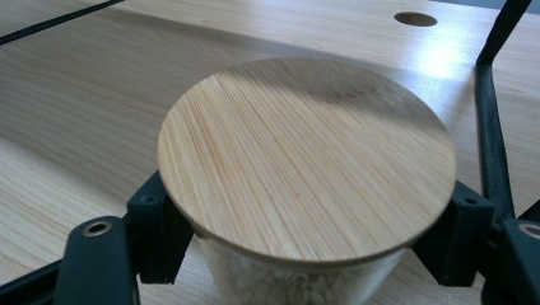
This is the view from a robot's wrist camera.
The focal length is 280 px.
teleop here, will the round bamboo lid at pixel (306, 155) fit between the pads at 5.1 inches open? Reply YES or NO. YES
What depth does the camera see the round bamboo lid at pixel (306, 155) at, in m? 0.050
